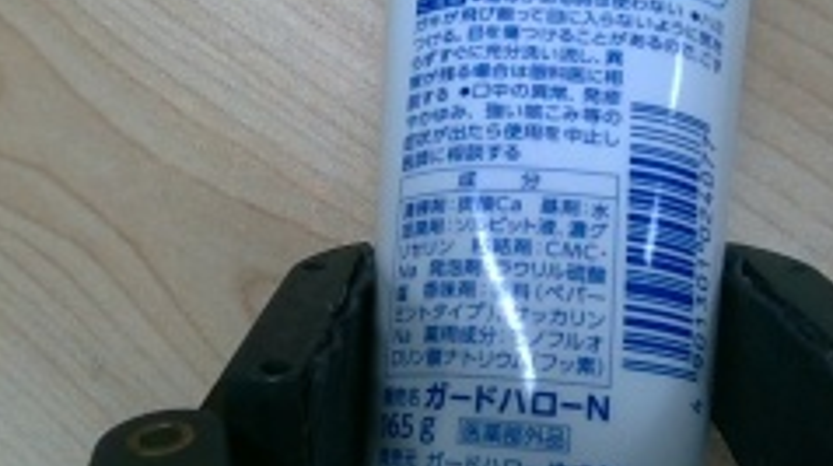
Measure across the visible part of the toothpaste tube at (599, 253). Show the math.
True span: about 3.8 cm
Edges: (378, 243), (721, 259)
Span in the image = sqrt((721 - 378)^2 + (259 - 243)^2) = 343 px
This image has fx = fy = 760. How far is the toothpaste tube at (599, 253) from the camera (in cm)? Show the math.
Distance from the camera = focal length * true span / span in the image = 760 * 3.8 / 343 = 8.4 cm
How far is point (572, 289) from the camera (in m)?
0.082
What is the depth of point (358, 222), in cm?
11.8
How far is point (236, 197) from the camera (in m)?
0.120
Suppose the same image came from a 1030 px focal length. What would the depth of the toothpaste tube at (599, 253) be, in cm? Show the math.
Distance from the camera = focal length * true span / span in the image = 1030 * 3.8 / 343 = 11.4 cm
